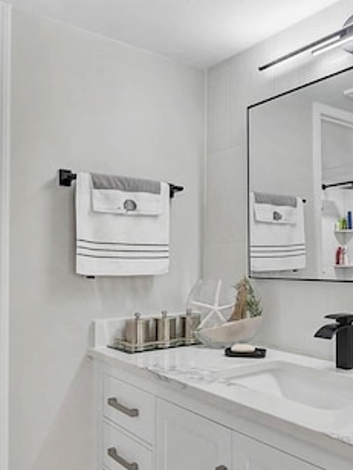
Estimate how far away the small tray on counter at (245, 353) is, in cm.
176.1
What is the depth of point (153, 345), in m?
1.908
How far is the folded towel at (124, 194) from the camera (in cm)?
190.2
